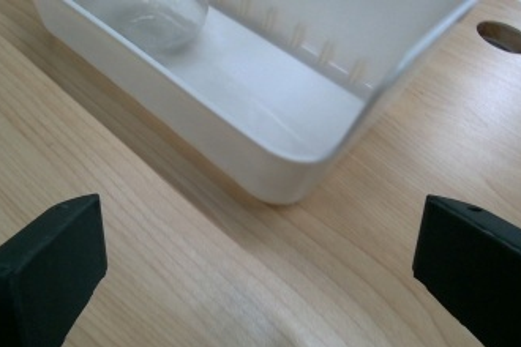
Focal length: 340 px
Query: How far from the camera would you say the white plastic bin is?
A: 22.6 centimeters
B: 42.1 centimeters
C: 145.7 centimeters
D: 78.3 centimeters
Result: A
